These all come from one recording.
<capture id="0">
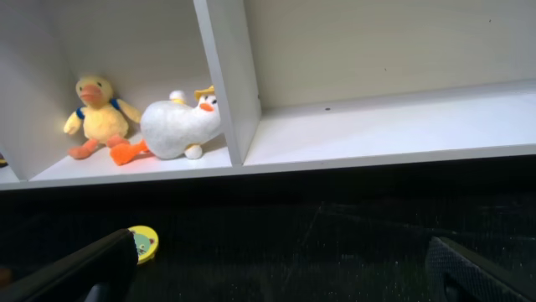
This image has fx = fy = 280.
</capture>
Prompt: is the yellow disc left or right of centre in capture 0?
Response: Left.

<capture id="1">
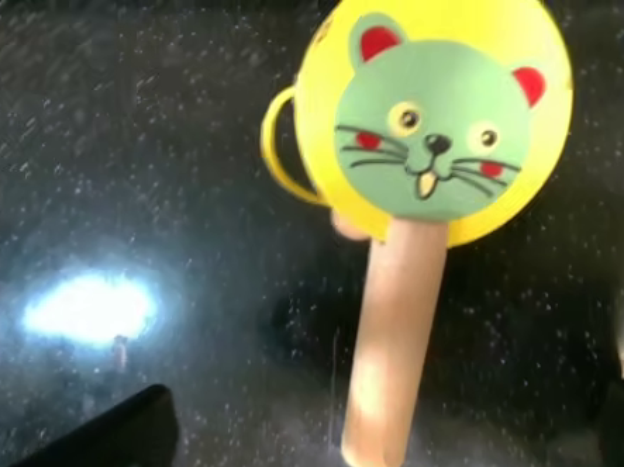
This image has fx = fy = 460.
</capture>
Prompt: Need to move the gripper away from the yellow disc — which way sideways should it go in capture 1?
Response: Left.

